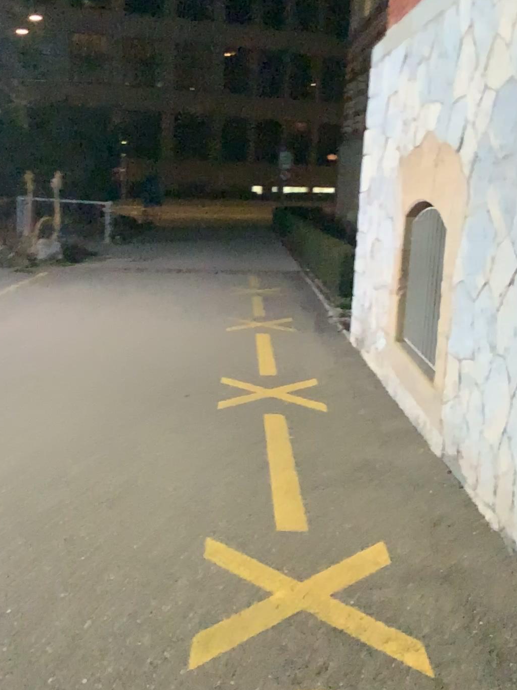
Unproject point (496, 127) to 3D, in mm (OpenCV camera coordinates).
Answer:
(1147, -1050, 3883)

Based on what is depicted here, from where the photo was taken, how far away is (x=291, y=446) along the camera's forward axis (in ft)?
15.9

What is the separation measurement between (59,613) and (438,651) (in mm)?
1337

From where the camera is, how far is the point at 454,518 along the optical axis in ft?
12.6

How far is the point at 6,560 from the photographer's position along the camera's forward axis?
3.32m

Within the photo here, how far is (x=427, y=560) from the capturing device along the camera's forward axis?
3.42m

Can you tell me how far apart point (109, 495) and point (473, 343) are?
2.06 m

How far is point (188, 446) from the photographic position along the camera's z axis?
190 inches

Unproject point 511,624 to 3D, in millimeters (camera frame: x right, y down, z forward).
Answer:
(896, 992, 2933)

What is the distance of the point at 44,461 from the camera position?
449cm

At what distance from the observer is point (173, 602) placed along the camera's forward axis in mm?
3028

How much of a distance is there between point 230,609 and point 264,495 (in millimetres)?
1160

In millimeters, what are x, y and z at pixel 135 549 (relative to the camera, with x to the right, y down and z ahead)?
(-529, 874, 3467)

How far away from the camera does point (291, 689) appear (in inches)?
99.8

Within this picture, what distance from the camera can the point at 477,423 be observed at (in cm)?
421
